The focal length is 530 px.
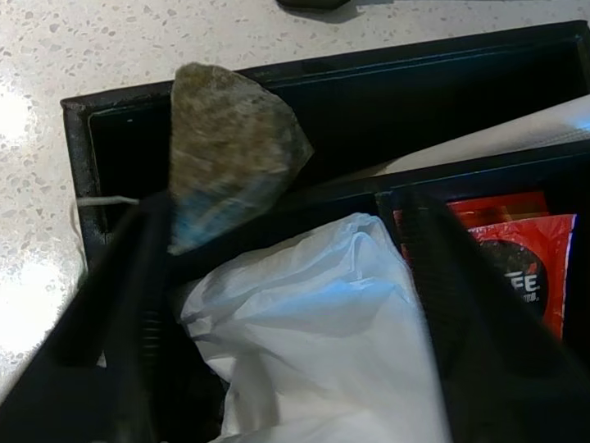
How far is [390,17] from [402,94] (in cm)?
14.6

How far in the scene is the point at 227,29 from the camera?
0.913 feet

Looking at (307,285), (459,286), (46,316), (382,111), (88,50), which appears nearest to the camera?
(459,286)

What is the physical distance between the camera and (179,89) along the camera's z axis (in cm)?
13.6

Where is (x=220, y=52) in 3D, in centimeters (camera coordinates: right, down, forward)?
(-3.9, -8.7, 27.2)

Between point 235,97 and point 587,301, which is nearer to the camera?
point 235,97

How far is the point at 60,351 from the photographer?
7.4cm

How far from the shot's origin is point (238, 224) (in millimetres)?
141

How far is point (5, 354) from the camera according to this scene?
0.637 ft

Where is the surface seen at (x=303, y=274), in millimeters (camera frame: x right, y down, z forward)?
(2, 13, 135)

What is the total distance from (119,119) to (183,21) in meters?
0.154

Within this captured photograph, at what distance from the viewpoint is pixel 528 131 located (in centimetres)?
17.7

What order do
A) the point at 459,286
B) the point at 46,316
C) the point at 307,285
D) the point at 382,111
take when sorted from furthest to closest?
the point at 46,316, the point at 382,111, the point at 307,285, the point at 459,286

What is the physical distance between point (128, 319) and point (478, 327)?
0.055 m

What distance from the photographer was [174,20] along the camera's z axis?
274 mm

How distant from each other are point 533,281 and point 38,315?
18.6cm

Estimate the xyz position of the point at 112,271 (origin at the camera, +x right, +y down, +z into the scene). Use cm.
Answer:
(-3.1, 0.8, 8.7)

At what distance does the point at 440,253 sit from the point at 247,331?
6.4 centimetres

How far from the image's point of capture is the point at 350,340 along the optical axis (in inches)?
5.53

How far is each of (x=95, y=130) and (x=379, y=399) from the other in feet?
0.341

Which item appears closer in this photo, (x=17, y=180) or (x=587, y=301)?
(x=587, y=301)

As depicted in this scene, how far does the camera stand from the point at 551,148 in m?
0.173
